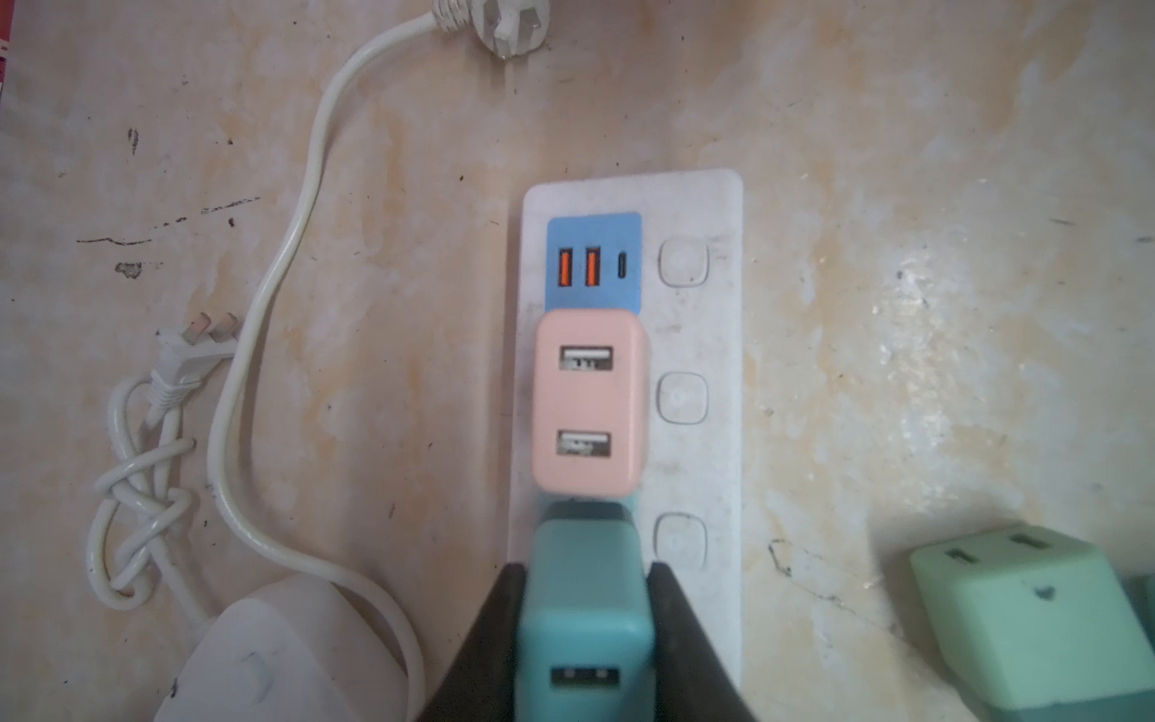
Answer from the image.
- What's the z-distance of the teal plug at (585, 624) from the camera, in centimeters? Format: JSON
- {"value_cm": 7.1}
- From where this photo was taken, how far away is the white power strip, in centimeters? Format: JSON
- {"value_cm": 13.2}
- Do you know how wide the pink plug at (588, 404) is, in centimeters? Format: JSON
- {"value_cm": 2.6}
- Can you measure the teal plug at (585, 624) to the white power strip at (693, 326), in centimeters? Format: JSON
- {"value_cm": 8.8}
